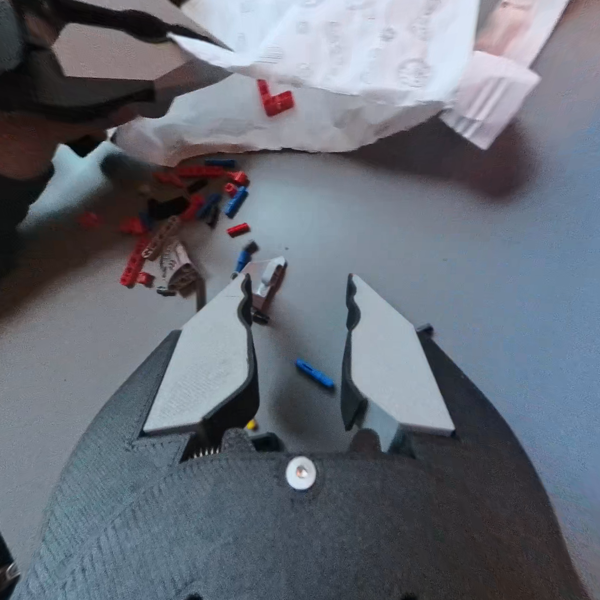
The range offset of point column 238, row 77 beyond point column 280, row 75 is 7.3cm.
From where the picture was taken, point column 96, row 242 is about 20.4cm away.
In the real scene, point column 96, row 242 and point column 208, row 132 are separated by 12.7cm, point to point.
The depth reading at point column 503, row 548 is 4.1cm.
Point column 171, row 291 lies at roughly 17.1cm from the camera.
